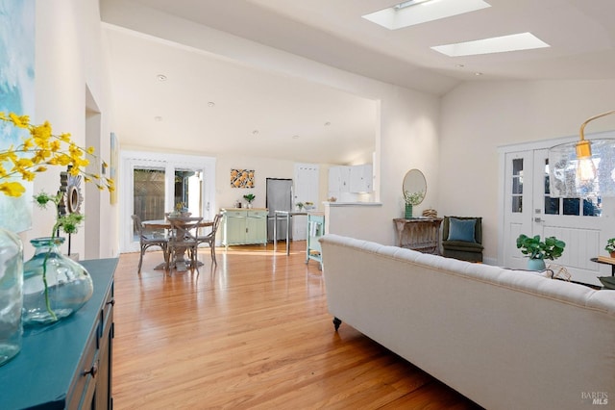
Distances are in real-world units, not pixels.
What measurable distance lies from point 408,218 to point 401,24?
11.0 feet

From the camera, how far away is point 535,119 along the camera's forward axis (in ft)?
17.3

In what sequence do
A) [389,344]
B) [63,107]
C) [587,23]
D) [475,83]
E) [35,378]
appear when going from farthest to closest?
[475,83] > [587,23] > [389,344] > [63,107] > [35,378]

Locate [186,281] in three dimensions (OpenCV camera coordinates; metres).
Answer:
(-1.66, 1.05, 4.48)

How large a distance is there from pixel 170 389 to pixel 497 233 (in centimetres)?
570

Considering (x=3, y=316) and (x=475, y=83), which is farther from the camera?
(x=475, y=83)

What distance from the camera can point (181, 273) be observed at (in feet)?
16.1

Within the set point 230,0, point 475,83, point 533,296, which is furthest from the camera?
point 475,83

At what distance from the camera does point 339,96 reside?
6090 mm

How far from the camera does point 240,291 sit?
407 centimetres

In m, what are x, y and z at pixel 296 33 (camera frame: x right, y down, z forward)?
(-0.14, -2.23, 4.24)

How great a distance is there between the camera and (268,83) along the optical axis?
545 centimetres

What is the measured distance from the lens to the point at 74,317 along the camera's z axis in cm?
90

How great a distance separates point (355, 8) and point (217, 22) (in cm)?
172

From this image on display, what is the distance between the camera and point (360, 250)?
2.51m

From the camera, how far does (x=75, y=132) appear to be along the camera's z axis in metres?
2.13

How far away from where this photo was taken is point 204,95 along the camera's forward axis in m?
5.55

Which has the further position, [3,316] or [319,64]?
[319,64]

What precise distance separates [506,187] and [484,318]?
4.85 metres

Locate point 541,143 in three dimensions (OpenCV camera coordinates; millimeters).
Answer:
(3737, -974, 5207)

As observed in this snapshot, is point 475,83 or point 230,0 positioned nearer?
point 230,0

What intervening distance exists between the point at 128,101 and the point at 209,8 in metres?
2.65

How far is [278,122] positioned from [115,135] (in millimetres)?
2976
